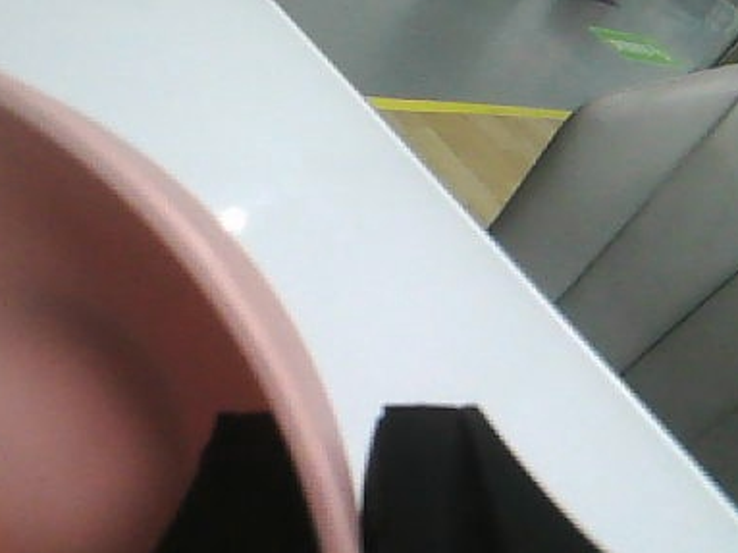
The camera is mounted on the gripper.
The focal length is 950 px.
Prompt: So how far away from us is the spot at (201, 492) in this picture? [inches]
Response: 3.8

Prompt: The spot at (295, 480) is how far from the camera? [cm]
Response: 9.8

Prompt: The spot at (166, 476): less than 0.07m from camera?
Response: no

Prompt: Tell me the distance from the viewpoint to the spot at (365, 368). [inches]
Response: 20.6

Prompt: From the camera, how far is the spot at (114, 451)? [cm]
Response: 14.8

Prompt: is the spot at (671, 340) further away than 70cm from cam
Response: yes

